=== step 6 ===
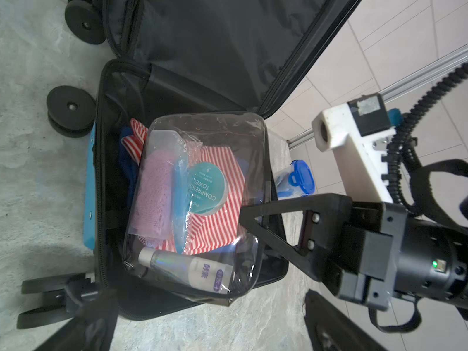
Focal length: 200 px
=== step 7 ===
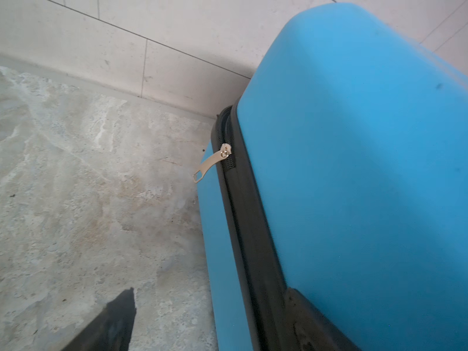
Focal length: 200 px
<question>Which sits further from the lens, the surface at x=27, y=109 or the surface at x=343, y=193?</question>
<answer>the surface at x=27, y=109</answer>
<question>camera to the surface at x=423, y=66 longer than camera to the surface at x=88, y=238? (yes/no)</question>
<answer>no</answer>
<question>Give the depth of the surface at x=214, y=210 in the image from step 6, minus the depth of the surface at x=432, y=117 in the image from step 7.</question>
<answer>10.9cm</answer>
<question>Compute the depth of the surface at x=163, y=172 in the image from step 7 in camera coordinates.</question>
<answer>approx. 24.8cm</answer>
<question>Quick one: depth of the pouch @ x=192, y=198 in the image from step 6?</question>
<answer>approx. 19.7cm</answer>
